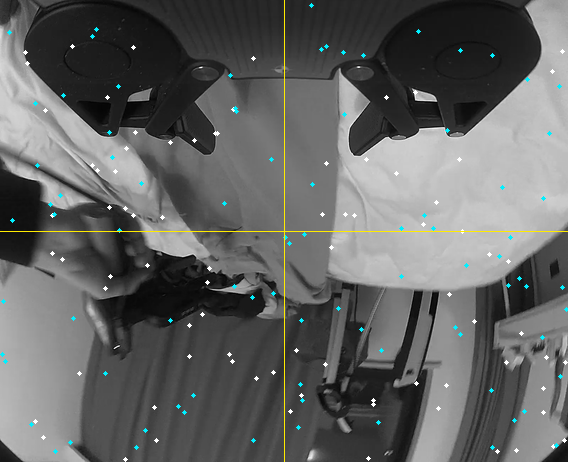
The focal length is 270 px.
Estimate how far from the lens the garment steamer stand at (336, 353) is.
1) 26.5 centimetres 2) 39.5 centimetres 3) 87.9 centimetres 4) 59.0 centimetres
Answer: 3) 87.9 centimetres
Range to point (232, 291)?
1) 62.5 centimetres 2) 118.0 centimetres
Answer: 2) 118.0 centimetres
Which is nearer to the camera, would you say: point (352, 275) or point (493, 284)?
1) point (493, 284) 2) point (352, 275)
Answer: 2) point (352, 275)
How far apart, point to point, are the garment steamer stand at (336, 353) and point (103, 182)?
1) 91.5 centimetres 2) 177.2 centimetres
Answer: 1) 91.5 centimetres
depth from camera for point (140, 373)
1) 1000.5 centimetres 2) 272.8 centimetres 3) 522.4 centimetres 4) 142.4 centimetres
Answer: 4) 142.4 centimetres
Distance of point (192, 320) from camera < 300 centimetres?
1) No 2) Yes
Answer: 2) Yes
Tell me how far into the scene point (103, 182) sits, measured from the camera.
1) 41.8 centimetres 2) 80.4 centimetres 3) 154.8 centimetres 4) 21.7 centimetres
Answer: 1) 41.8 centimetres
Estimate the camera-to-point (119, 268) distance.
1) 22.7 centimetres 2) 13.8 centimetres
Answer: 1) 22.7 centimetres
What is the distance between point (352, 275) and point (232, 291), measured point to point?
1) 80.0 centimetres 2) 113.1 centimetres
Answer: 1) 80.0 centimetres
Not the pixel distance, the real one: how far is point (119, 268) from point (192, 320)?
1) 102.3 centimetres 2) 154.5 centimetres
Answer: 2) 154.5 centimetres
